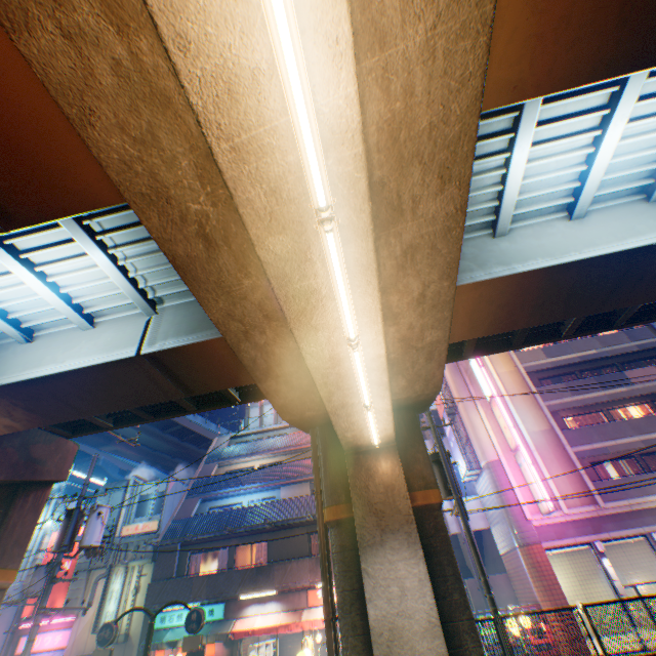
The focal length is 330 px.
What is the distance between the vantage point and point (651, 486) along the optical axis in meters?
18.3

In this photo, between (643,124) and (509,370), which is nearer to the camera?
(643,124)

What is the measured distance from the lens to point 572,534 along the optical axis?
58.6 feet

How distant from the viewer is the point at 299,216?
3.85 meters

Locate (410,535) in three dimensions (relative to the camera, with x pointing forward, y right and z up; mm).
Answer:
(8062, 2028, -5102)

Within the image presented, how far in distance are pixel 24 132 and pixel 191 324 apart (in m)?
4.50

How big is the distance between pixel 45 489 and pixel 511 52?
59.4 feet

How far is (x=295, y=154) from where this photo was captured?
333cm

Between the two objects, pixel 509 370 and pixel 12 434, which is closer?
pixel 12 434

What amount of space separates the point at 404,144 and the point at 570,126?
4832 mm

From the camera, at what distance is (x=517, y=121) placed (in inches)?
239

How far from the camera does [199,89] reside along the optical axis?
9.33 feet

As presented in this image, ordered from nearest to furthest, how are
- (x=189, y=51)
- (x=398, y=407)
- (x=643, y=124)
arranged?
(x=189, y=51) → (x=643, y=124) → (x=398, y=407)

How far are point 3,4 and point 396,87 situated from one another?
11.6 ft

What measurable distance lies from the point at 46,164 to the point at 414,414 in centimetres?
1020

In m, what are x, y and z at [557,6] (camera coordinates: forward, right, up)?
(3.81, 2.66, 3.73)

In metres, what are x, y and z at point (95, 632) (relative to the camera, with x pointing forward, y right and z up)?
(20.89, -14.79, -19.42)

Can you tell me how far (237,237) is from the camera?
4.66m

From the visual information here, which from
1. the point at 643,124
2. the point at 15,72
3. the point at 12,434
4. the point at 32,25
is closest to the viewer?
the point at 32,25

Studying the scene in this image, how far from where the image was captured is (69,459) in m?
13.0

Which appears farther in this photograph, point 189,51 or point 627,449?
point 627,449

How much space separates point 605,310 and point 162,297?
37.1 ft

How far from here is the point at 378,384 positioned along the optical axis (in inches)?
275
